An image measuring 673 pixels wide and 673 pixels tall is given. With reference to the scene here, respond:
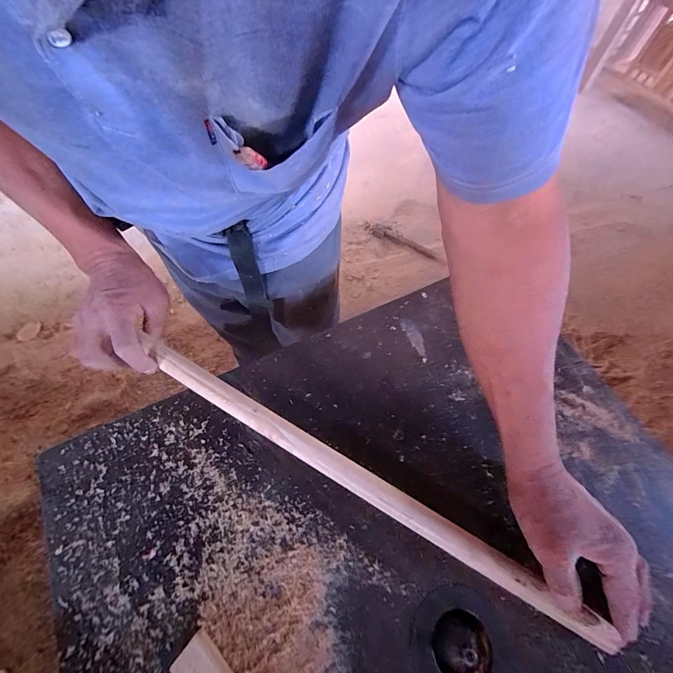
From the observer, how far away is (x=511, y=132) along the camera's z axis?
7.42 inches

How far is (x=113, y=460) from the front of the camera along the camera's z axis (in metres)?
0.349

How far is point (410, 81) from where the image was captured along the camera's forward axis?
19.6 centimetres

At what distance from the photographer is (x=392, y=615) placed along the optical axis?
0.977 feet

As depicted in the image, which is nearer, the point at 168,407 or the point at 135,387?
the point at 168,407

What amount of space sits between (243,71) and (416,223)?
1607 mm

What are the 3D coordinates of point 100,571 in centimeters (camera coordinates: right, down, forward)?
(-22.1, 22.1, 30.5)

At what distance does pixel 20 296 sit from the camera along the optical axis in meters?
1.344

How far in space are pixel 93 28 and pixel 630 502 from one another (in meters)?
0.576

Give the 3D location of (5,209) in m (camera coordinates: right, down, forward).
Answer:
(-1.579, -0.608, 1.550)

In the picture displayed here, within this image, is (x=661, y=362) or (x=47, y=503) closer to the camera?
(x=47, y=503)

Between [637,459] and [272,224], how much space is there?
0.513 meters

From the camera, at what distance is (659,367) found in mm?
1383

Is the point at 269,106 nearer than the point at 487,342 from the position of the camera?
Yes

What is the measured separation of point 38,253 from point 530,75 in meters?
1.904

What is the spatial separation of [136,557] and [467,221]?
1.398 feet

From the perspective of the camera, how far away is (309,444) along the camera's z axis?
1.098 feet

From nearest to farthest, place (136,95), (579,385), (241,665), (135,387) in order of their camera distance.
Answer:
(136,95)
(241,665)
(579,385)
(135,387)

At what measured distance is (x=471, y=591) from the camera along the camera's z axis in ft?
1.005

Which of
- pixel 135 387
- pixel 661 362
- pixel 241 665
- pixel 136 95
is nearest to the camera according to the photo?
pixel 136 95

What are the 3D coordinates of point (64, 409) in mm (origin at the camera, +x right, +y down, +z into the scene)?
(-939, 253, 1119)

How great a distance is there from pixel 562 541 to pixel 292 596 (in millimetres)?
237

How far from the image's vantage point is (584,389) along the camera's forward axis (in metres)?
0.403
